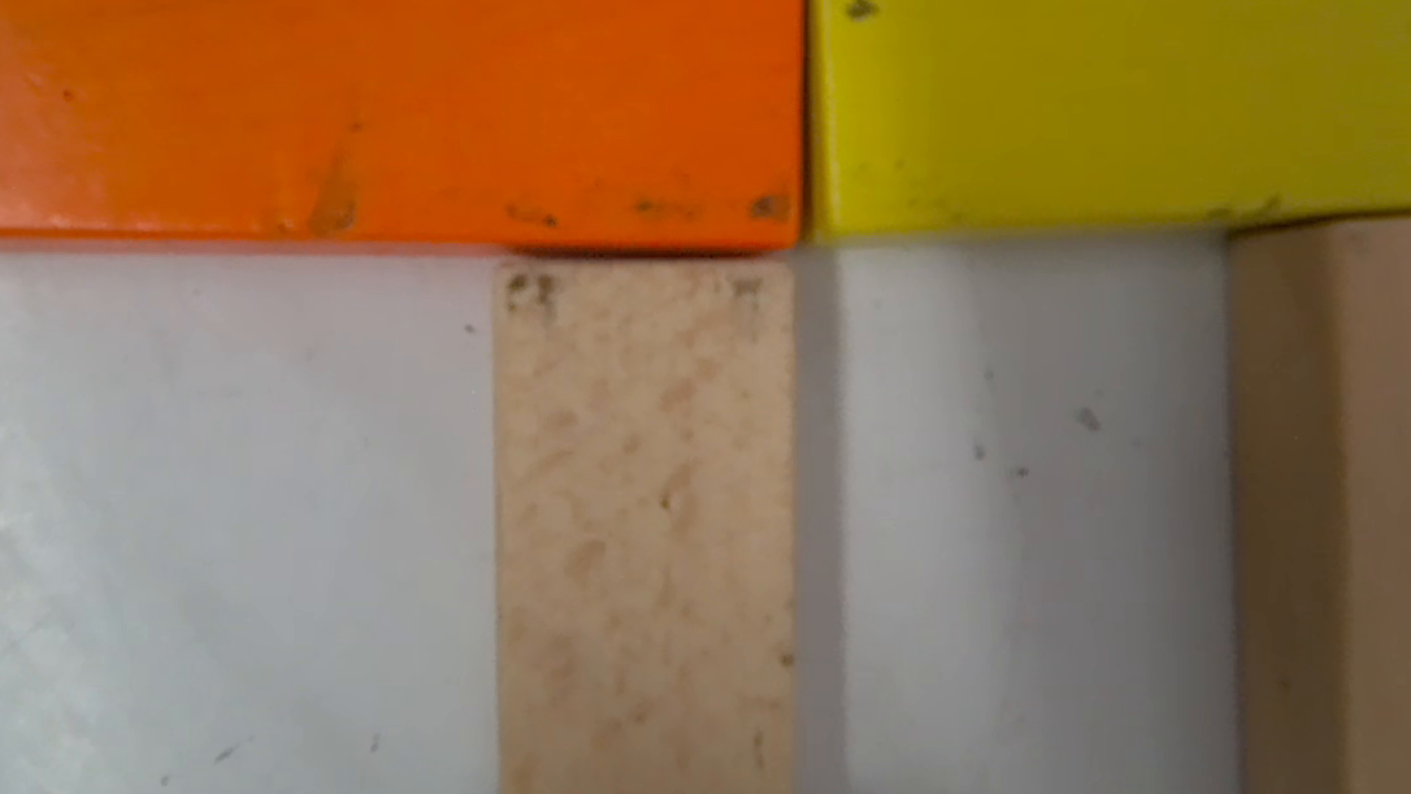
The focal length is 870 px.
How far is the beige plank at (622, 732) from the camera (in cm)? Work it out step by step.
Physical span ≈ 2.9 cm
Edge pixels: (498, 732), (794, 732)
Span in pixels = 794 - 498 = 296 px
Distance = focal length · physical span / span in pixels = 870 · 2.9 / 296 = 8.5 cm
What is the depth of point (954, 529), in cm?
10.2
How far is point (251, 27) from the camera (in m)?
0.078
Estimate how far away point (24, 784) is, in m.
0.091
